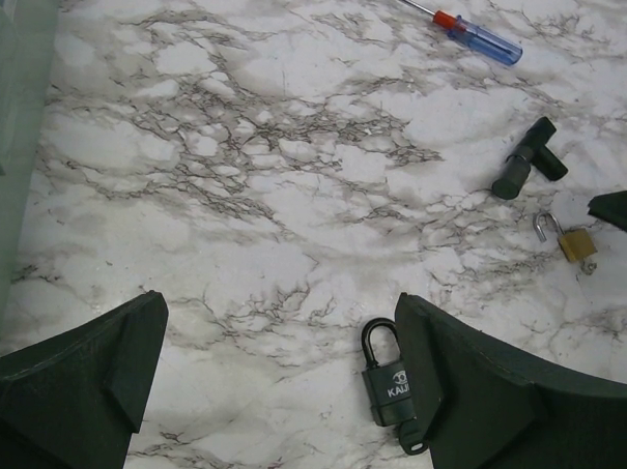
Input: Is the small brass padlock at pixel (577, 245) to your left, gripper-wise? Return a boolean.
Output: false
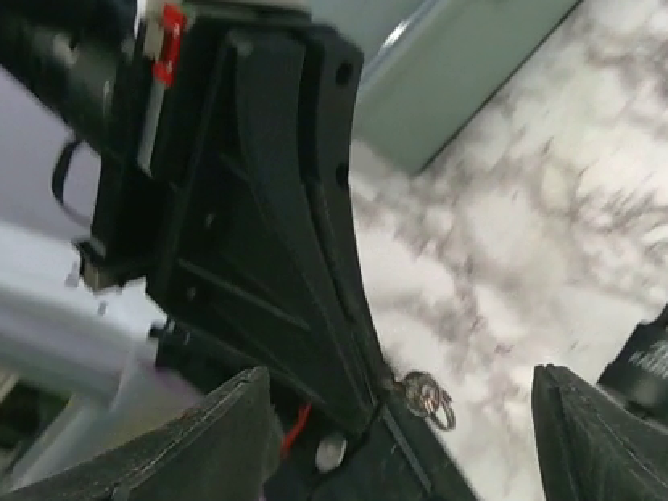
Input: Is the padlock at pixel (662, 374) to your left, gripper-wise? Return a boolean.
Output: false
